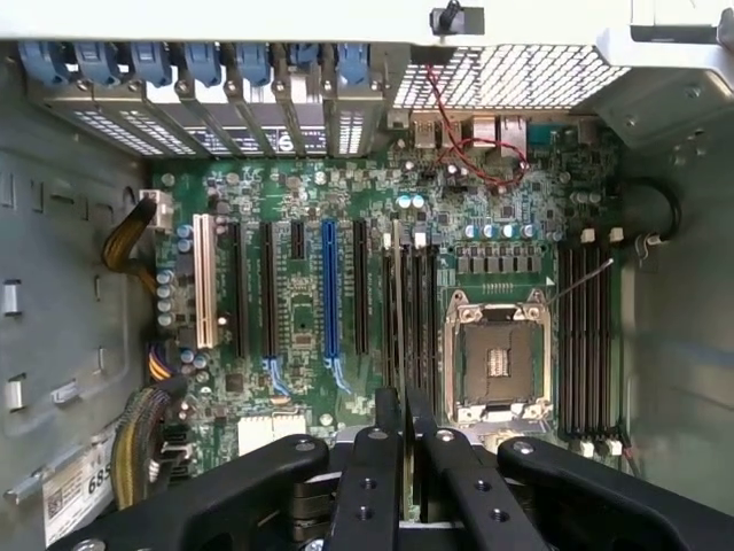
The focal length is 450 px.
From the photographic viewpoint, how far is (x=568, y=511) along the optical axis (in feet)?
0.30

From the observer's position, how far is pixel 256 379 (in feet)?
1.01

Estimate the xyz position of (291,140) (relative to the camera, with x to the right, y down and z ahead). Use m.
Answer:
(-0.044, -0.082, 0.265)

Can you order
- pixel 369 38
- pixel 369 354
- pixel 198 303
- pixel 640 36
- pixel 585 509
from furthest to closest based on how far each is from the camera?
pixel 369 354, pixel 198 303, pixel 640 36, pixel 369 38, pixel 585 509

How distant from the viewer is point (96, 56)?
0.17m

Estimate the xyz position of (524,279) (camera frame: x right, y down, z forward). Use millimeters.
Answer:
(112, -1, 318)

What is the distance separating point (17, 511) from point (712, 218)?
359mm

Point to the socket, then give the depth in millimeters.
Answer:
[499, 356], 317 millimeters

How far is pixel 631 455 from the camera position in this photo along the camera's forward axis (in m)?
0.32

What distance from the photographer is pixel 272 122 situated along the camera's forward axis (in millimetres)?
230

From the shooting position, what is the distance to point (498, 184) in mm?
312

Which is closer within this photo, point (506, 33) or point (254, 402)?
point (506, 33)

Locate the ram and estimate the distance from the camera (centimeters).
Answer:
(398, 299), 30.6 centimeters

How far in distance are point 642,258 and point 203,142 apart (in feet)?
0.96

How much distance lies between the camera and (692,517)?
7.6cm

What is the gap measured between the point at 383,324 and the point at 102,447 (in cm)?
18.1

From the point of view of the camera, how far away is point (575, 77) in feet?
0.75

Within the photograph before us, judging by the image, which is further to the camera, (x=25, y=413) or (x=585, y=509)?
(x=25, y=413)

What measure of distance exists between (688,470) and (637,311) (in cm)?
10.3
